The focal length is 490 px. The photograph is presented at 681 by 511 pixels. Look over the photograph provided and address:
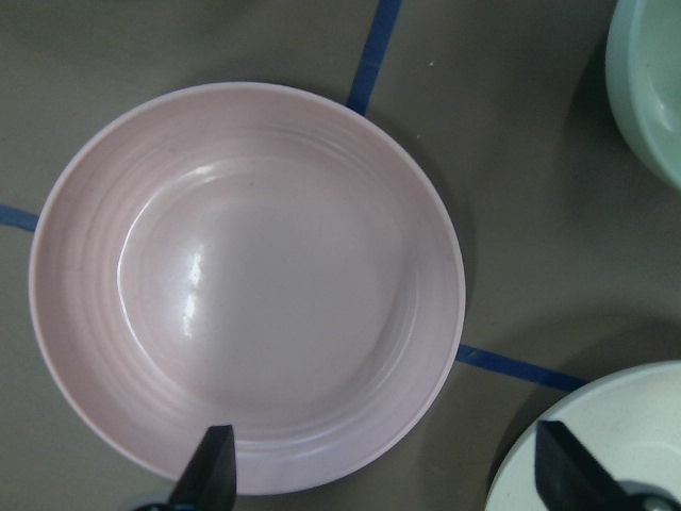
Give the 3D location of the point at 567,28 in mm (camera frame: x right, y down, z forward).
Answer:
(99, -100, 217)

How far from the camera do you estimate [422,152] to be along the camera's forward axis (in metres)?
0.223

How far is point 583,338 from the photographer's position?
0.817ft

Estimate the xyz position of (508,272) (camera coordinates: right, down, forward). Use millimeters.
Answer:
(79, 8, 239)

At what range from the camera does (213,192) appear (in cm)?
22.6

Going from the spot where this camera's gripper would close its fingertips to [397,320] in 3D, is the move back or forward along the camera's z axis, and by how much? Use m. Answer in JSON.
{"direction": "forward", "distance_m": 0.082}

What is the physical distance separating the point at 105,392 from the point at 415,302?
16.0 cm

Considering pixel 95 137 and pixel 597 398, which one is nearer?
pixel 95 137

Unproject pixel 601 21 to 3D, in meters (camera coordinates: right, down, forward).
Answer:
(0.114, -0.103, 0.218)

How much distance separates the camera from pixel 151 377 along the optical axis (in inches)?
9.69

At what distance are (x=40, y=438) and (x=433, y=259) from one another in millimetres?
218

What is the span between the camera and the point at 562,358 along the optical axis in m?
0.251

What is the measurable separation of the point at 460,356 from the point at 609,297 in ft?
0.259

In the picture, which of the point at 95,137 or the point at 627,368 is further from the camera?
the point at 627,368

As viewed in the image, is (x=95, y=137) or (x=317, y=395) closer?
(x=95, y=137)

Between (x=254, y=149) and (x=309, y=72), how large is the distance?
0.135 feet

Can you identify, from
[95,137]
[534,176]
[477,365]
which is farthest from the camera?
[477,365]

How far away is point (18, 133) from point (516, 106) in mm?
222

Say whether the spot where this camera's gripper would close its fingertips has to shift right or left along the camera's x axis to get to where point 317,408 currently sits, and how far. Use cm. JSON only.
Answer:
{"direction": "left", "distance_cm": 2.6}

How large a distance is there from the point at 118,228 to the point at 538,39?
20.9 centimetres

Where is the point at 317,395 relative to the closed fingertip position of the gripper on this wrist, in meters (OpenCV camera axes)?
(-0.026, 0.014, 0.091)

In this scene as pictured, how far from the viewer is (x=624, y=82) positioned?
200mm

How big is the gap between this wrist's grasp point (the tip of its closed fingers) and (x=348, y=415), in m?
0.095

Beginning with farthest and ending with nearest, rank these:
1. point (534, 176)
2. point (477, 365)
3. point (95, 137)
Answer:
point (477, 365) > point (534, 176) > point (95, 137)

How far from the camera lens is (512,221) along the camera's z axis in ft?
0.763

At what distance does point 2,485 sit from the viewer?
256mm

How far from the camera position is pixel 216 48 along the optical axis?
0.697 ft
